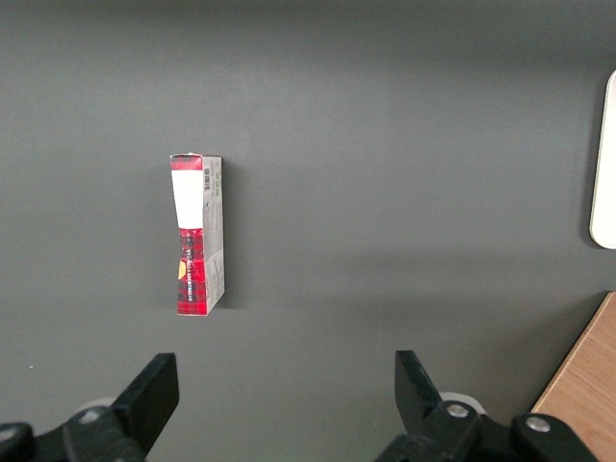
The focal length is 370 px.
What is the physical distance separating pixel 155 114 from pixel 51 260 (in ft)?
0.892

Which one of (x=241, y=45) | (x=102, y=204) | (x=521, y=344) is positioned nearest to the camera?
(x=241, y=45)

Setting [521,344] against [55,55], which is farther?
[521,344]

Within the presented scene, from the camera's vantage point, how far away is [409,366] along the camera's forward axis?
0.124 meters

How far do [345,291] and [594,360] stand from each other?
14.66 inches

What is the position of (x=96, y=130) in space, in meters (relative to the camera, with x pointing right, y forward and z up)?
(-0.300, 0.520, 0.148)

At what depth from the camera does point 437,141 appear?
52.3 cm

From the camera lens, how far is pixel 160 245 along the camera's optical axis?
553mm

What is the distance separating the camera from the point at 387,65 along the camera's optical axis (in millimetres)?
504

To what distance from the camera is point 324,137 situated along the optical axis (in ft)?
1.716

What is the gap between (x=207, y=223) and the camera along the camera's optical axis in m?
0.469

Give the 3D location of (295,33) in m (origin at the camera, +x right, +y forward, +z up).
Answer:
(-0.021, 0.497, 0.271)

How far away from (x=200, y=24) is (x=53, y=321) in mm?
493

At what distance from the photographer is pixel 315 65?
504mm

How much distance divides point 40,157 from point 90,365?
325mm

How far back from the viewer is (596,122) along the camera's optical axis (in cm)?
51.8

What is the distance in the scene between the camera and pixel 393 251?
556 millimetres

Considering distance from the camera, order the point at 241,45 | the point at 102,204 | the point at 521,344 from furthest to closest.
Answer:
1. the point at 521,344
2. the point at 102,204
3. the point at 241,45

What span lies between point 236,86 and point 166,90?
97 millimetres

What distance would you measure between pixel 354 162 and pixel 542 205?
283 mm

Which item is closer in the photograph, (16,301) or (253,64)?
(253,64)

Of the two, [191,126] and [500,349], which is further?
[500,349]

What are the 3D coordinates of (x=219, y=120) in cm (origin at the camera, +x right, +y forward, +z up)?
(-12.6, 51.8, 16.0)
